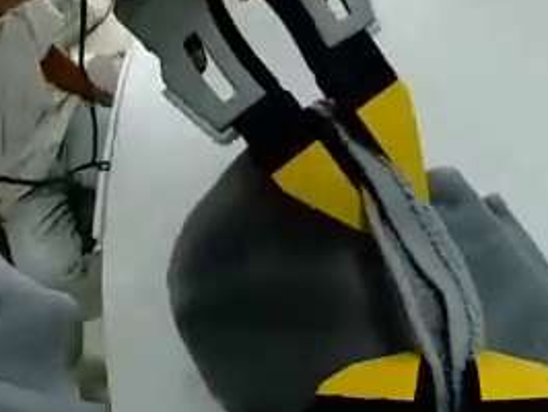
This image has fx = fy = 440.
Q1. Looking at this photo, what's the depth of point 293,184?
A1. About 5.9 in.

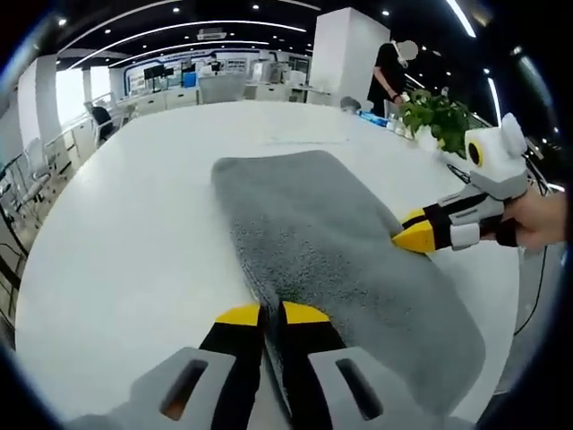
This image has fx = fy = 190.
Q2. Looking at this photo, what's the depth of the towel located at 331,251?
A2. About 5.5 in.

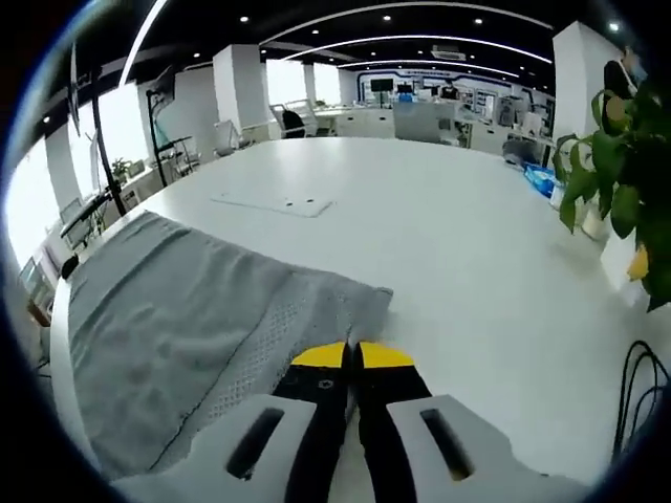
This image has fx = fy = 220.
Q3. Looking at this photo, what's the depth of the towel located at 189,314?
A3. About 6.3 in.

